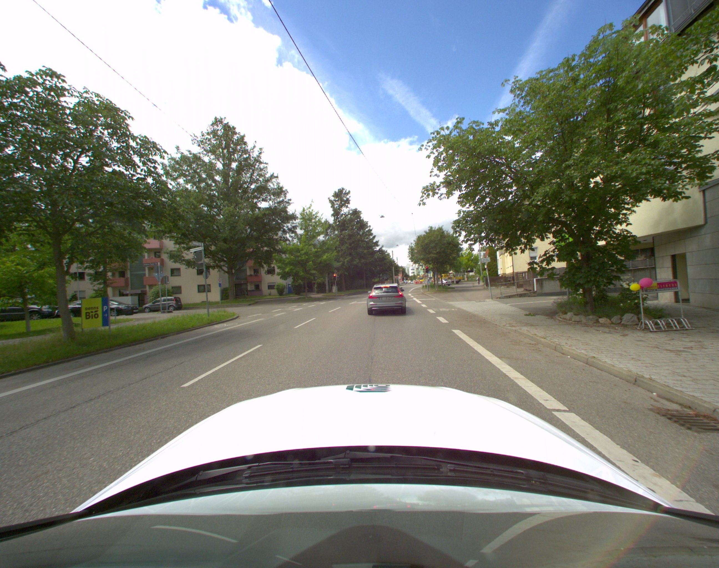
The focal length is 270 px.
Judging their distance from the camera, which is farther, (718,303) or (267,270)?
(267,270)

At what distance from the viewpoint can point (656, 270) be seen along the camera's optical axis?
502 inches

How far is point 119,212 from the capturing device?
9591 mm

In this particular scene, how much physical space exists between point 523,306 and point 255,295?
43.5 m

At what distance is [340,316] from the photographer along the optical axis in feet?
44.0

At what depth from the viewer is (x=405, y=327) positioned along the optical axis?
362 inches

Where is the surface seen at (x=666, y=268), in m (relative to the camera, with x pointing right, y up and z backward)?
(13.24, 0.61, -11.80)

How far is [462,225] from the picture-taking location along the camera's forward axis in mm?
10566

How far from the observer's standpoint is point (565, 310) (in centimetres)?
970

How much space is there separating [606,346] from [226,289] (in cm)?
4515

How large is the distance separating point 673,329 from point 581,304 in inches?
102

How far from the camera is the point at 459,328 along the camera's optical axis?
345 inches

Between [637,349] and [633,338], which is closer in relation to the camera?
[637,349]

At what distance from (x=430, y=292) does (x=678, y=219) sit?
868 inches

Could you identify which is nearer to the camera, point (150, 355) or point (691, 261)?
point (150, 355)

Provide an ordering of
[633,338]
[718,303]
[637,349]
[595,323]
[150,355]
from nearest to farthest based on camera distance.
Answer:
[637,349], [633,338], [150,355], [595,323], [718,303]

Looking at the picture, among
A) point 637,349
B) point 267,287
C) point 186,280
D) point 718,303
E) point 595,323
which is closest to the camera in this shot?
point 637,349

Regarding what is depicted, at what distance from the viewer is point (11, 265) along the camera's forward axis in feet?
35.5

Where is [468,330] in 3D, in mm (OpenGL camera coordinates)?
(3248, -1485, -8424)

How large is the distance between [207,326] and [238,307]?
1415cm

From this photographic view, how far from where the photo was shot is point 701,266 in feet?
31.3

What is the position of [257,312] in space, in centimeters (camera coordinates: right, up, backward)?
(-759, -215, -1914)

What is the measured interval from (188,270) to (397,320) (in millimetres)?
41751
